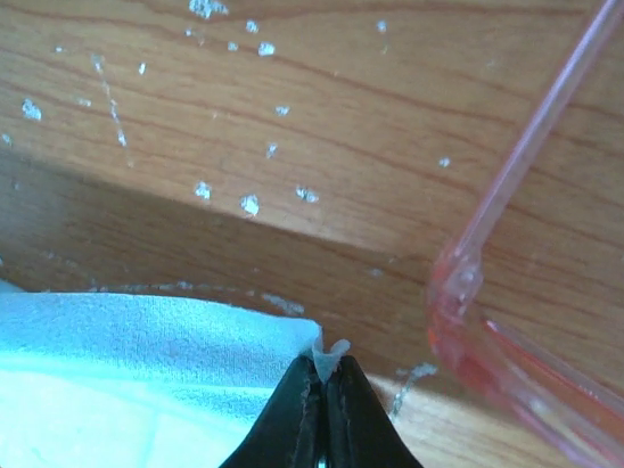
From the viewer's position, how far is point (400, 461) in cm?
5.6

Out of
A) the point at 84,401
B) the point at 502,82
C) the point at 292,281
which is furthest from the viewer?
the point at 84,401

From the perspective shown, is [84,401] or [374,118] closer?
[374,118]

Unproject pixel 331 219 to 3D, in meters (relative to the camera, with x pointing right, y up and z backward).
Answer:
(0.004, 0.003, -0.097)

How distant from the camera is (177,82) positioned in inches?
3.92

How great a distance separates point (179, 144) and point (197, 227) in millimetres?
20

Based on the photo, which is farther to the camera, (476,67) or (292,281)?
(292,281)

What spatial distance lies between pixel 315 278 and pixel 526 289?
4.4 cm

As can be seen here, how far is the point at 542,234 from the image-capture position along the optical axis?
0.085 m

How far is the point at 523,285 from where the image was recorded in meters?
0.089

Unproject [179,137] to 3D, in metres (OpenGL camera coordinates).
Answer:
(-0.031, 0.022, -0.103)

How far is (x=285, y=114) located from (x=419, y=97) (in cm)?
2.8

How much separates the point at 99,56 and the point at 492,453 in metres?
0.129

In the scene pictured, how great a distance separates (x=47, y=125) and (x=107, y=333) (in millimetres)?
56

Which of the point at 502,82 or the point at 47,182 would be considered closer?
the point at 502,82

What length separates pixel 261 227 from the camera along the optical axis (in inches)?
4.04

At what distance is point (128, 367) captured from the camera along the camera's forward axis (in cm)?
12.0

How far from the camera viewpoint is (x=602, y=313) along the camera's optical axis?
85 millimetres

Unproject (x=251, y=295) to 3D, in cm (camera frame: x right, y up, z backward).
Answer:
(-1.5, -1.5, -10.8)

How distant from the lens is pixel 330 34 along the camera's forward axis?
0.286 ft

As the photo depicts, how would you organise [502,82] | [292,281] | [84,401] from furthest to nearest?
1. [84,401]
2. [292,281]
3. [502,82]

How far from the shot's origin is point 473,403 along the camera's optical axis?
9.8 centimetres

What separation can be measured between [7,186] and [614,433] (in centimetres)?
15.9
